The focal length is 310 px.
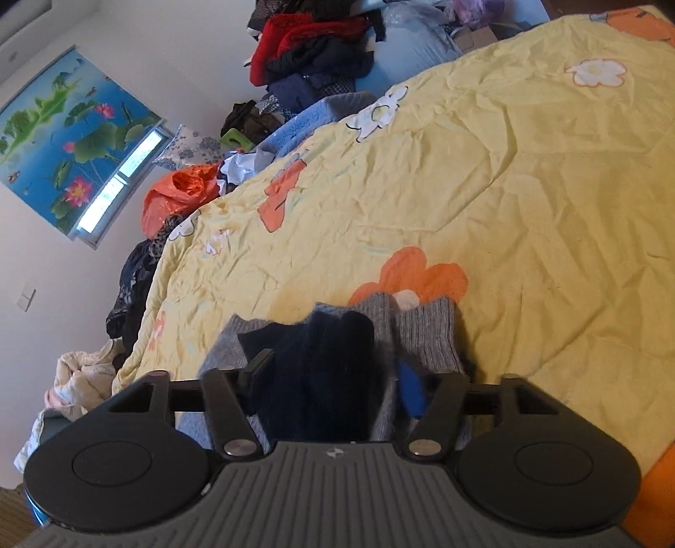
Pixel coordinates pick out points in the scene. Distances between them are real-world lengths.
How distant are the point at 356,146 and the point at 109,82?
276.7 centimetres

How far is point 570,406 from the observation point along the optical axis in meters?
0.098

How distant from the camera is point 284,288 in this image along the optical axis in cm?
32.4

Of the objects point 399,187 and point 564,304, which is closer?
point 564,304

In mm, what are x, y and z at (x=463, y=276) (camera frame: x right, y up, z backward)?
(78, 4, -178)

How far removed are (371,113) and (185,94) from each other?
8.875ft

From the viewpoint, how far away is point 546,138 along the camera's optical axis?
0.566 feet

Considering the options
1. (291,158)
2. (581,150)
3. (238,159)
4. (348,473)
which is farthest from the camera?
(238,159)

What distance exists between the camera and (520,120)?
0.198 m

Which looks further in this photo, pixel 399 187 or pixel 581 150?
pixel 399 187

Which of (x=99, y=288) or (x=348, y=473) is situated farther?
(x=99, y=288)

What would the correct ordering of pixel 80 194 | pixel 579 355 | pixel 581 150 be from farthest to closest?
pixel 80 194 → pixel 581 150 → pixel 579 355

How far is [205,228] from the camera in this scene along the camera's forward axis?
0.675 meters

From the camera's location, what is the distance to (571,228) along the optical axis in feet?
0.445

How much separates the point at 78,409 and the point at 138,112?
2.354 meters

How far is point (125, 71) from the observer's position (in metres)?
1.789

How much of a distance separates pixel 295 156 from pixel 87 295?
6.694ft

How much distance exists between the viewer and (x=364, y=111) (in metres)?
0.413

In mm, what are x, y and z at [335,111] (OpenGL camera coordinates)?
(5, 381, -625)

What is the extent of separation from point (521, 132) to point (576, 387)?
19.2 centimetres

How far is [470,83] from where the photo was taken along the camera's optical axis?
0.881 ft

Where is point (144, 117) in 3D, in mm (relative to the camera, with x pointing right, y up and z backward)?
(-1548, 1354, -1976)

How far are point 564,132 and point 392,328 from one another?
7.50 inches
